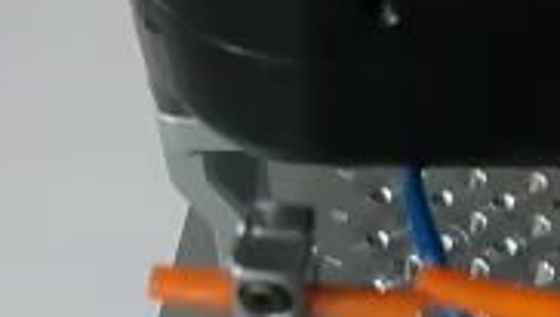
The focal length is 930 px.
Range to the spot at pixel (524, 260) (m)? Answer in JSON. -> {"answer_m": 0.280}
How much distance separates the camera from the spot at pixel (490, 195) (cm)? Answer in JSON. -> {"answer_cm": 30.1}
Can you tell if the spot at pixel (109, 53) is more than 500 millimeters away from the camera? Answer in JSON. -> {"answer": false}
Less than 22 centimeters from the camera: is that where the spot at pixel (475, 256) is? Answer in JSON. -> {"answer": false}
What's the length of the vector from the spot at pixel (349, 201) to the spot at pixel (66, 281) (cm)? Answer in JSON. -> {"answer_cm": 9.1}
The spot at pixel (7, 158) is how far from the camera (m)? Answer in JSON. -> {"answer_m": 0.331}
